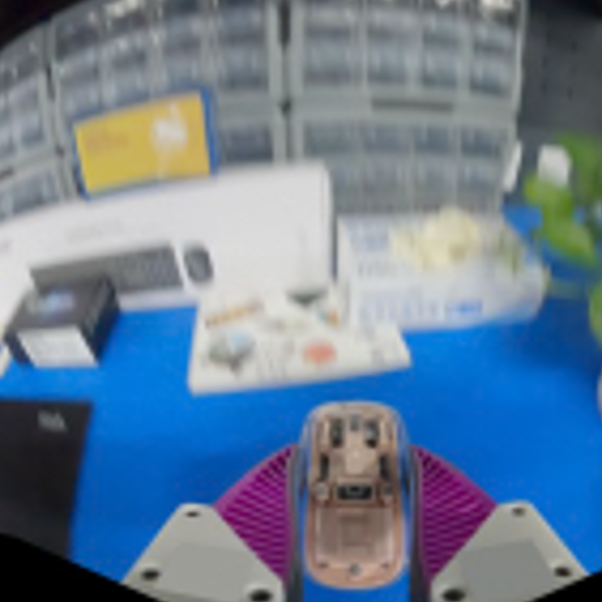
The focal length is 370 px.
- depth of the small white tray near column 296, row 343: 14.6 inches
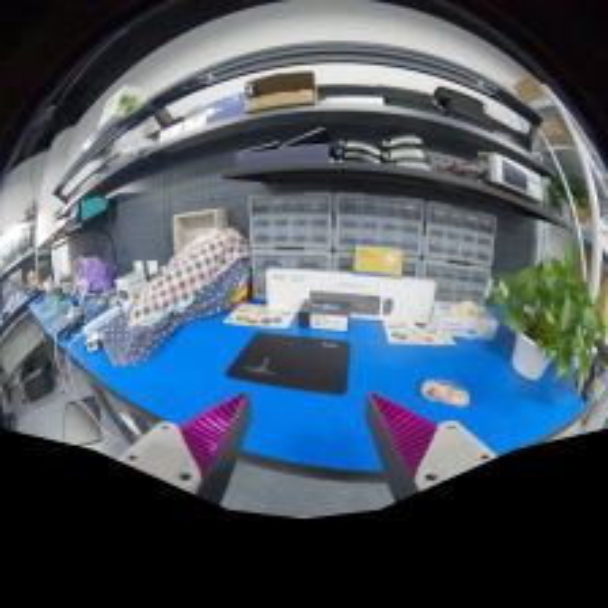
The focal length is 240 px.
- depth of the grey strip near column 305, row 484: 36.1 inches
